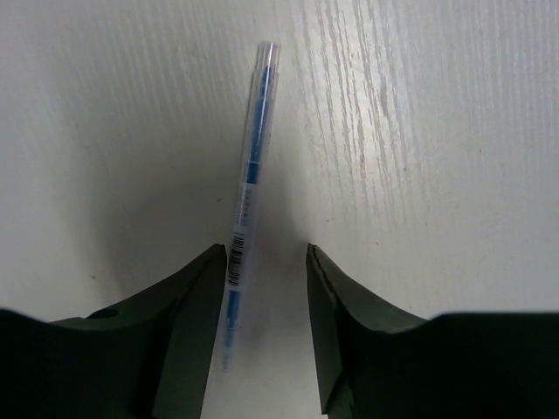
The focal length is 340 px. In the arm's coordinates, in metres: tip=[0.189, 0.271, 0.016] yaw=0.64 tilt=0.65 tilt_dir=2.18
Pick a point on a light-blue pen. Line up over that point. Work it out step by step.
Light-blue pen: at (249, 175)
Going straight down, the gripper lands at: (265, 249)
Gap right in the image: about -0.008 m
Gap up in the image: about 0.033 m
Image right, in the arm's axes = (cos(yaw), sin(yaw)) = (cos(0.64), sin(0.64)) = (0.802, 0.597)
Image up, in the arm's axes = (-sin(yaw), cos(yaw)) = (-0.597, 0.802)
Move = gap right * image right + gap up * image up = -0.008 * (0.802, 0.597) + 0.033 * (-0.597, 0.802) = (-0.026, 0.022) m
Target = tip + move = (0.189, 0.271) + (-0.026, 0.022) = (0.163, 0.293) m
Length of the move = sqrt((-0.026)^2 + 0.022^2) = 0.034 m
Lined up before the move (within 0.02 m)? 0.034 >= 0.02, so no
